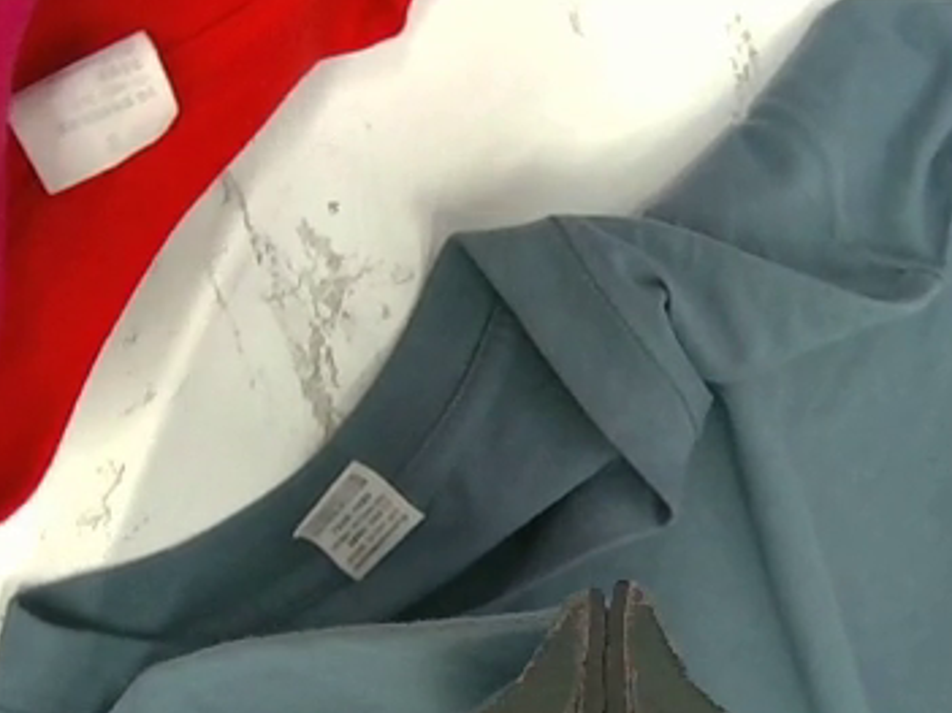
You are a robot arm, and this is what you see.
How long is the white label located at (x=98, y=109) please? Answer in millimeters. No need to be exact. Number only.
25
Depth estimate for the white label located at (x=98, y=109), please. Answer in millimeters. No need to be exact. Number only.
171
What's the as-the-crow-flies distance from the red t-shirt located at (x=237, y=9) to the white label located at (x=98, y=109)? Answer in millimeters. No need to be exact. Number only.
34
